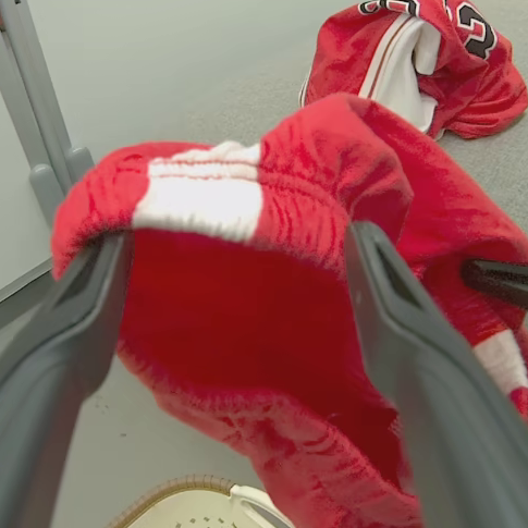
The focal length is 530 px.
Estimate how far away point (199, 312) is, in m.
0.118
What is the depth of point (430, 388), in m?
0.070
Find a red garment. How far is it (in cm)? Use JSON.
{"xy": [413, 54], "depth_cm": 44.1}
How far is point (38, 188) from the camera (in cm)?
81.4
